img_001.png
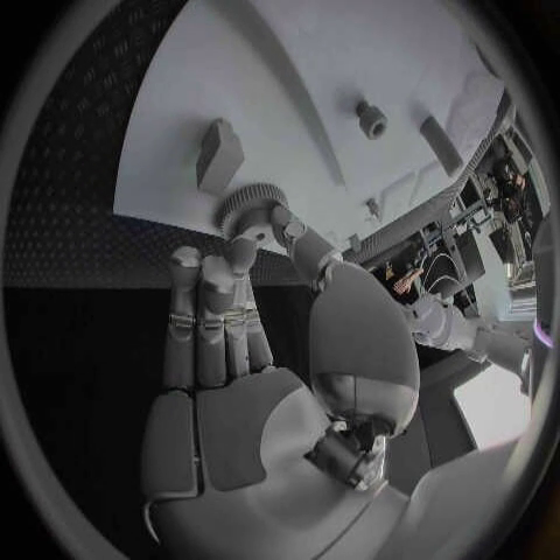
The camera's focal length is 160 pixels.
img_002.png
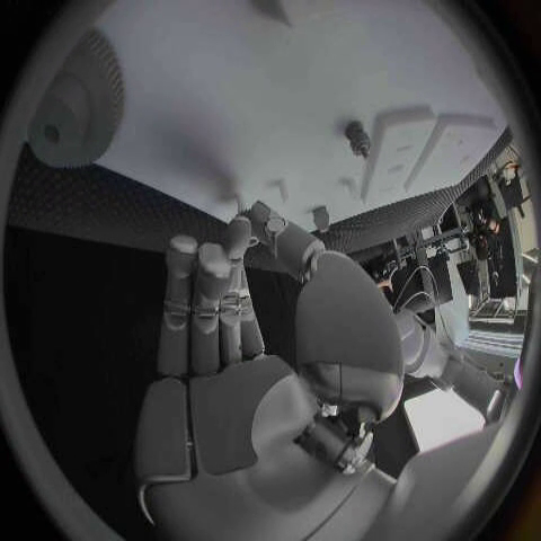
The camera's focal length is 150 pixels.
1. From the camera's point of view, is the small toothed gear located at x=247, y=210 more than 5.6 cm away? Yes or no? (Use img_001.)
yes
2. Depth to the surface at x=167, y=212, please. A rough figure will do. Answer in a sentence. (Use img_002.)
From where the picture was taken, the surface at x=167, y=212 is about 13 cm away.
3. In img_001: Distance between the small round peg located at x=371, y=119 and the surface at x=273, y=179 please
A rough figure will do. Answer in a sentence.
Measured in 3D, the distance from the small round peg located at x=371, y=119 to the surface at x=273, y=179 is 7 cm.
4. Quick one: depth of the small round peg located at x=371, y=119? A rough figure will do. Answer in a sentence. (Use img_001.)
The camera sees the small round peg located at x=371, y=119 at a depth of 5 cm.
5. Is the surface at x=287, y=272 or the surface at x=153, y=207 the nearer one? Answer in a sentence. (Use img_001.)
In the comparison between the surface at x=287, y=272 and the surface at x=153, y=207, the closer to the camera is the surface at x=153, y=207.
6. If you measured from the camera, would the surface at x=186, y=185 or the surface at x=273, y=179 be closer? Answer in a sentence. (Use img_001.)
Of the surface at x=186, y=185 and the surface at x=273, y=179, the shallower in depth is the surface at x=186, y=185.
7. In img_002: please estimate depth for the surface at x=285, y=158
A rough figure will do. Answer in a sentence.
The surface at x=285, y=158 lies at roughly 10 cm from the camera.
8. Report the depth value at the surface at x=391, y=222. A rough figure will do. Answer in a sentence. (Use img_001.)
The z-distance from the camera to the surface at x=391, y=222 is 29 cm.
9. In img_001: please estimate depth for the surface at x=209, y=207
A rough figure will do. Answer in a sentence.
The distance between the lens and the surface at x=209, y=207 is 11 cm.
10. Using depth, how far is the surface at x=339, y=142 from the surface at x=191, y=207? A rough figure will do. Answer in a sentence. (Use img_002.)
Between the surface at x=339, y=142 and the surface at x=191, y=207, the distance is 14 cm.
